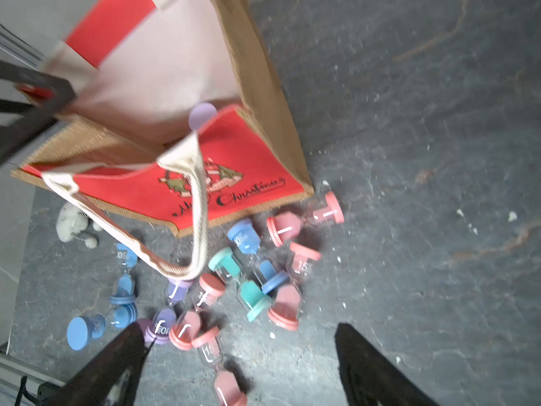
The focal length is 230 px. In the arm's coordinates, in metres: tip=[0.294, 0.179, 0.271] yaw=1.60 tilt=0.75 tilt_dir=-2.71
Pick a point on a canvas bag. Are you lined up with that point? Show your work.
Canvas bag: at (147, 58)
Spot straight below the gripper: (305, 278)
Error right in the picture ≈ -0.138 m
Error up in the picture ≈ 0.223 m
Picture right, in the arm's axes = (cos(yaw), sin(yaw)) = (cos(1.60), sin(1.60)) = (-0.029, 1.000)
Picture up, in the arm's axes = (-sin(yaw), cos(yaw)) = (-1.000, -0.029)
Move = error right × picture right + error up × picture up = -0.138 × (-0.029, 1.000) + 0.223 × (-1.000, -0.029) = (-0.219, -0.144) m
Goal = tip + move = (0.294, 0.179) + (-0.219, -0.144) = (0.075, 0.035) m
Length of the move = √((-0.219)² + (-0.144)²) = 0.262 m
Lined up (within 0.02 m)? 0.262 ≥ 0.02, so no
